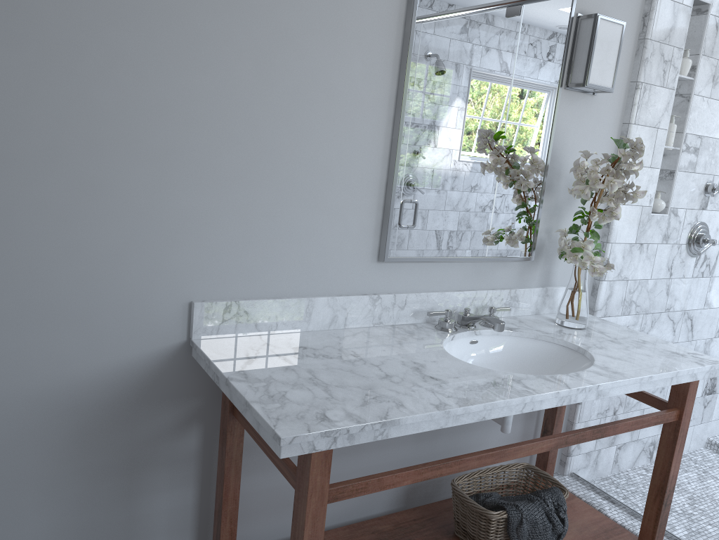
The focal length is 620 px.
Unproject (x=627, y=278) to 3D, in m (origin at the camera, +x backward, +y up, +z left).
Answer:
(-5.04, -0.07, -2.17)

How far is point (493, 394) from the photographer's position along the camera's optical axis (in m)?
1.60

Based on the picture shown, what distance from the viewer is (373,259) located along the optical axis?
204 cm

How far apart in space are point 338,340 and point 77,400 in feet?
2.43

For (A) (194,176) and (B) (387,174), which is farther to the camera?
(B) (387,174)

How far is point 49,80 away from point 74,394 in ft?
2.61

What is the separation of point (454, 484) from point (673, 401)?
800mm

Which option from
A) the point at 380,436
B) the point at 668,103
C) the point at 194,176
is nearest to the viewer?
the point at 380,436

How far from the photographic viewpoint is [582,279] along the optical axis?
91.3 inches

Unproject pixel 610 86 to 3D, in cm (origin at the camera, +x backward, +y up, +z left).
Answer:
(-231, 68, -93)

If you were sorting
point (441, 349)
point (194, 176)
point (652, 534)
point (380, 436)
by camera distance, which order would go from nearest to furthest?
point (380, 436) < point (194, 176) < point (441, 349) < point (652, 534)

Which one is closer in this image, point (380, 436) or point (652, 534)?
point (380, 436)

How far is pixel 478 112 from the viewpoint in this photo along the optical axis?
2.10 metres

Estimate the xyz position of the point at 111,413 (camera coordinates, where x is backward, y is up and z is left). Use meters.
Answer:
(-1.71, -0.39, 0.68)

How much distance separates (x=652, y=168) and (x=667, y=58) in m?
1.11

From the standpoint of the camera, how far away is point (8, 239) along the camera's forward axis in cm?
149

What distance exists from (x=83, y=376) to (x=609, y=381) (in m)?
1.46

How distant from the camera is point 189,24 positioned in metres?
1.59

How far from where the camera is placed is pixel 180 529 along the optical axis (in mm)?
1903

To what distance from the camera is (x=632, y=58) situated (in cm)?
247

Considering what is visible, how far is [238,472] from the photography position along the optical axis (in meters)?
1.84

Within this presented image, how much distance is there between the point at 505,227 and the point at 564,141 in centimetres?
42
